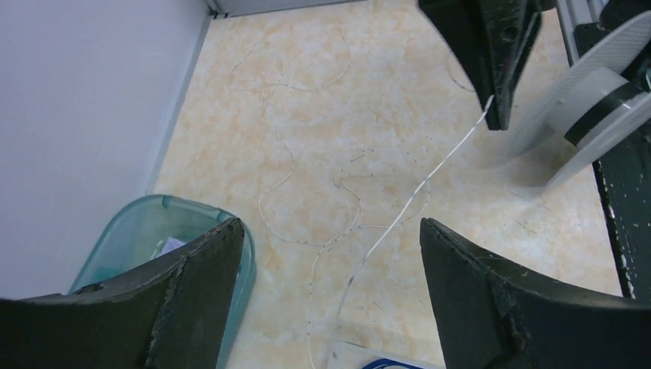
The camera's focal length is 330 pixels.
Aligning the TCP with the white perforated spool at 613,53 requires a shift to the right.
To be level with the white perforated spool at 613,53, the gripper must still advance 10 inches.
